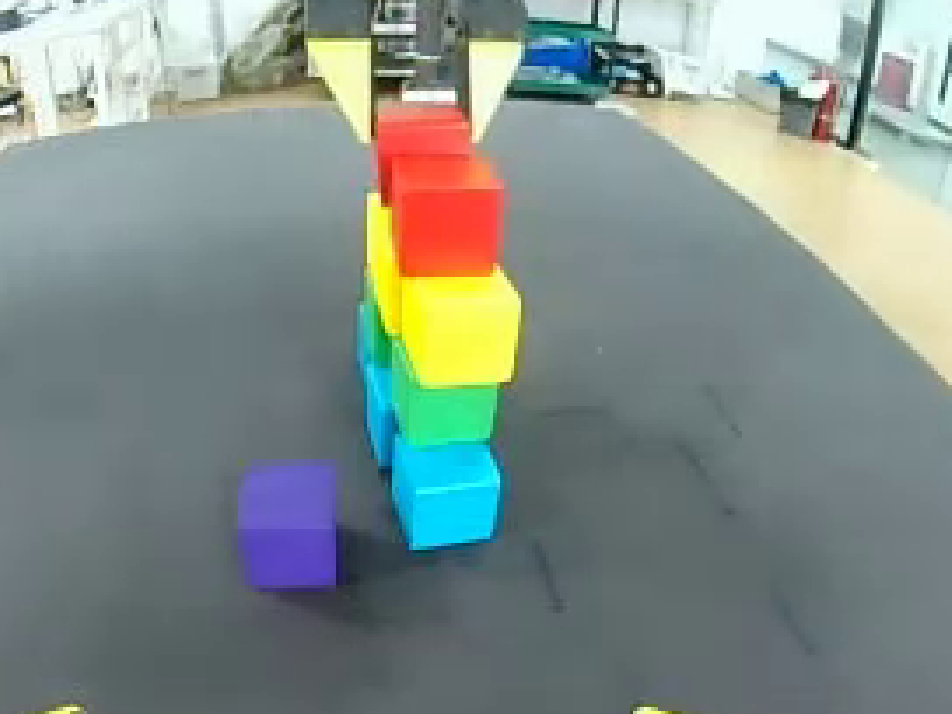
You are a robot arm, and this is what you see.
Prompt: If the gripper ignored the item closer to the image's bottom edge, which of the red cube at (446, 190) or the small solid blue cube at (446, 484) would it pick?
Response: The red cube

Prompt: With image x growing to the right, if the target is the purple cube at (288, 502) and the gripper is at the yellow cube at (460, 320), is the error (target x minus gripper x) positive or negative?
Response: Negative

Prompt: If you crop this photo a little at a time from the top edge, which of the red cube at (446, 190) or the green cube at (428, 414) gets cut off first?
Response: The red cube

Prompt: If this photo were flipped upside down, would the yellow cube at (460, 320) appear above the small solid blue cube at (446, 484)?
Response: No

